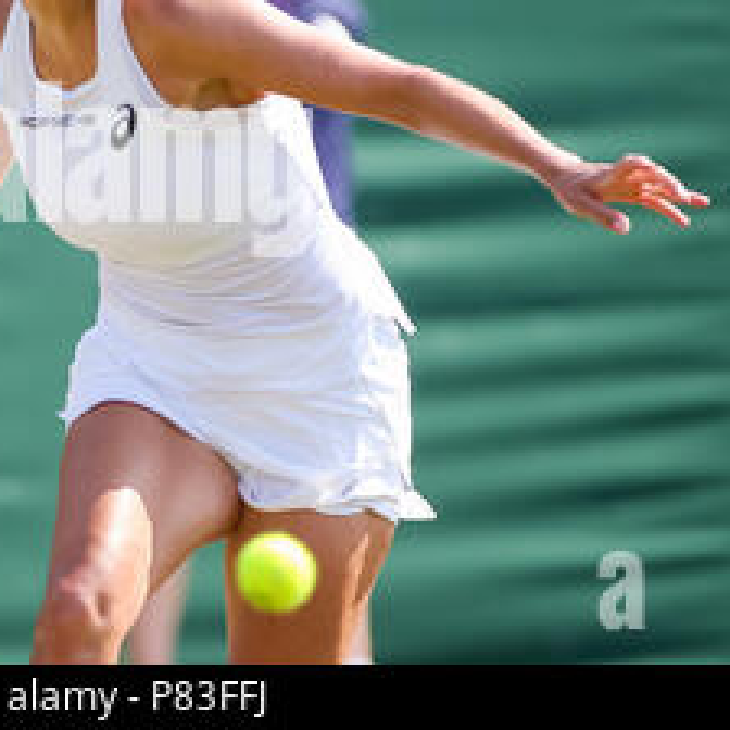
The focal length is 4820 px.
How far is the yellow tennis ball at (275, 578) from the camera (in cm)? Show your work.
Opposite edges: (233, 573), (317, 573)
True size ≈ 11.4 cm
Size in the image = 317 − 233 = 84 px
Distance from the camera = focal length × true size / size in the image = 4820 × 11.4 / 84 = 654.1 cm
